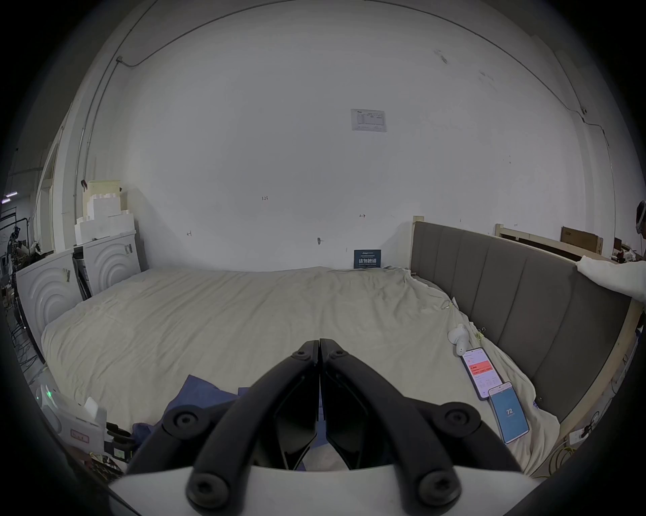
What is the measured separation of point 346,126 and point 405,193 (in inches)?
22.19

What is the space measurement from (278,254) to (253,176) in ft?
1.753

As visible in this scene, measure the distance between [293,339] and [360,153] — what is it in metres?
1.070

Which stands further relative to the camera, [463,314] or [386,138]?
[386,138]

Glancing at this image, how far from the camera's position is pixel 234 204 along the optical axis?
114.1 cm

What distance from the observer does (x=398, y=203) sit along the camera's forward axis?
111.0 cm

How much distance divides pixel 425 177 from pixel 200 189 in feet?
5.028

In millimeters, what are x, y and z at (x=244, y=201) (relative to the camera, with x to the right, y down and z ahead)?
(-509, -369, 1134)

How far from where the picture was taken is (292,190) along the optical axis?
1.114 meters

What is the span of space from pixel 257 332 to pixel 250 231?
79.9 centimetres

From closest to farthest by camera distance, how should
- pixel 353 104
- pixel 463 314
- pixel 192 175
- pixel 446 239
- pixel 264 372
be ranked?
1. pixel 264 372
2. pixel 463 314
3. pixel 446 239
4. pixel 353 104
5. pixel 192 175

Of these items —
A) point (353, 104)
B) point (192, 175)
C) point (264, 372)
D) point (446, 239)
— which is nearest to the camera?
point (264, 372)

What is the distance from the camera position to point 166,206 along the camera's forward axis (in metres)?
1.144

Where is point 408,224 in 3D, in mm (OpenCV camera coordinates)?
(550, -218, 1139)

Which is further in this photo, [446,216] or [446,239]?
[446,216]

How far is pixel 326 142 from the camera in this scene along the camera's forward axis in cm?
103.3

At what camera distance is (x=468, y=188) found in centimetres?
104.9

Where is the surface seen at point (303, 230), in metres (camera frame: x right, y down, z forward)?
(-0.120, -0.173, 1.173)

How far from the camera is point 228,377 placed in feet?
1.206

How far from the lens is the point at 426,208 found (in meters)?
1.107

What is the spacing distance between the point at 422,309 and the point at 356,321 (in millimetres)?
252

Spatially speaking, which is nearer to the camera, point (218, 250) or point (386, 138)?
point (386, 138)

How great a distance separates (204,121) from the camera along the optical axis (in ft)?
3.207
